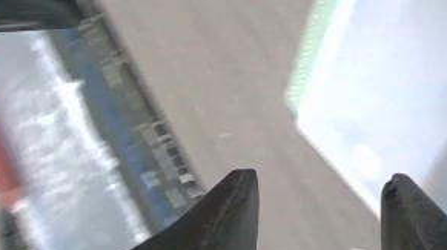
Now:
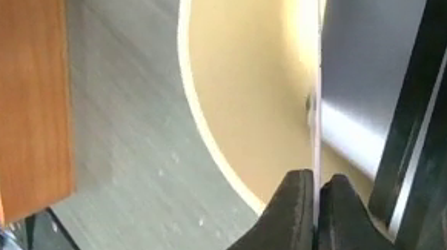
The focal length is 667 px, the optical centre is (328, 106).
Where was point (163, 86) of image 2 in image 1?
out of view
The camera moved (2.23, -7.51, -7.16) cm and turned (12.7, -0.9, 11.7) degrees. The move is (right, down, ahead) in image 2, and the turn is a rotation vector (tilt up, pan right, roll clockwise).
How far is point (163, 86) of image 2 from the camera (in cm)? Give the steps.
In image 1: out of view, so can't triangulate
Estimated depth ≈ 30.1 cm
